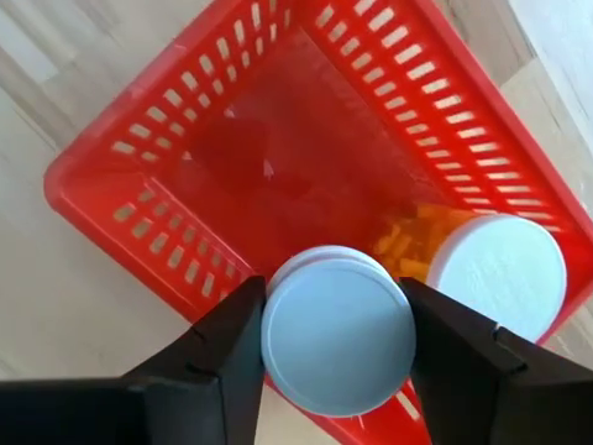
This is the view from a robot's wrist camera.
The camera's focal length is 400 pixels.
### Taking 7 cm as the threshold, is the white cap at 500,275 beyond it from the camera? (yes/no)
yes

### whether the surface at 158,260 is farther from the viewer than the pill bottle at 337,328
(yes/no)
yes

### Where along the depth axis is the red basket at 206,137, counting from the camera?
16.4 cm

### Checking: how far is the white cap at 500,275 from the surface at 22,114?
17.9 cm

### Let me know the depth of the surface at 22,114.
15.1 cm

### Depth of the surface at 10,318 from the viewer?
16.3 cm

